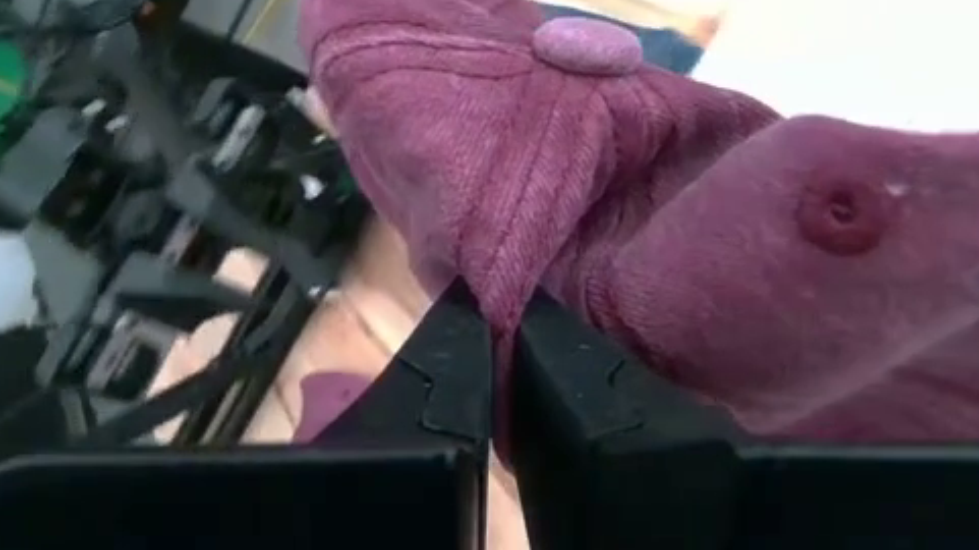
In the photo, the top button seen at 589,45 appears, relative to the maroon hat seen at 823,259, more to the left.
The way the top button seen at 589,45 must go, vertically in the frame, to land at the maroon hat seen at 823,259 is down.
